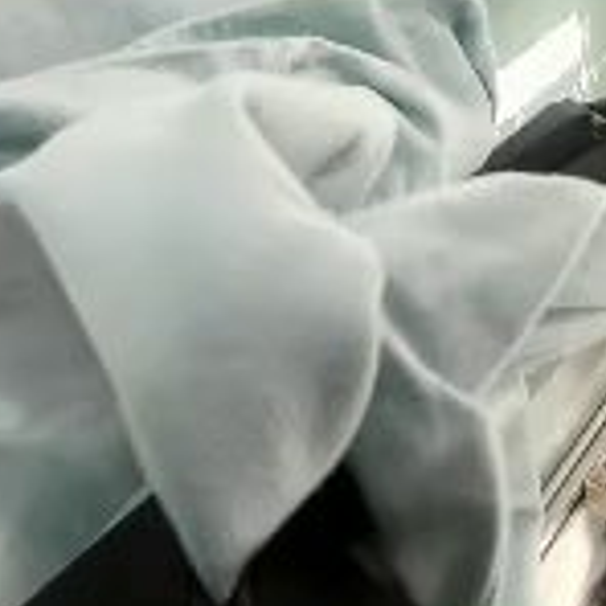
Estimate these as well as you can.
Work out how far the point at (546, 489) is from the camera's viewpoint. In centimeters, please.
51.5
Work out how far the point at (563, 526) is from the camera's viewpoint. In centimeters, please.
52.6
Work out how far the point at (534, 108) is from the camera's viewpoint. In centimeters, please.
44.4
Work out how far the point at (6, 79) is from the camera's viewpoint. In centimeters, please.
22.7
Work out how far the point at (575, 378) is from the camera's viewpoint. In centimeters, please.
53.0
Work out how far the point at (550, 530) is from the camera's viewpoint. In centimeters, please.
51.2
